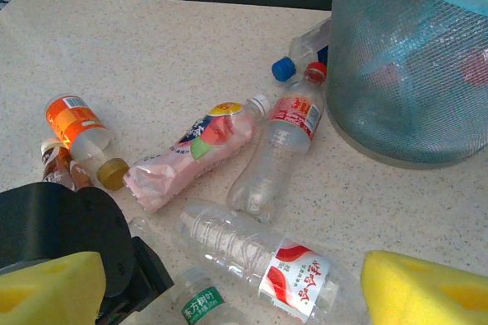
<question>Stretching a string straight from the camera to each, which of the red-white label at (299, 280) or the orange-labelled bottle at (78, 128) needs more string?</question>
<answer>the orange-labelled bottle</answer>
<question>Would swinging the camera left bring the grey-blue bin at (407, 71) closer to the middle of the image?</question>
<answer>no</answer>
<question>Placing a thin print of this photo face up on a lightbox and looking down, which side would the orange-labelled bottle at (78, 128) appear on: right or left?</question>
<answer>left</answer>
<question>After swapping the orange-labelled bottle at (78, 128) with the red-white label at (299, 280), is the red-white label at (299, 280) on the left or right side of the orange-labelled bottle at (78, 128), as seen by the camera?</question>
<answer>left</answer>
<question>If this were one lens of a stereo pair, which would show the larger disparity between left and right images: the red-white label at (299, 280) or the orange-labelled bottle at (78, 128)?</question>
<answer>the red-white label</answer>
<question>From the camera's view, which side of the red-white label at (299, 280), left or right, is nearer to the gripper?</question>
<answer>left</answer>
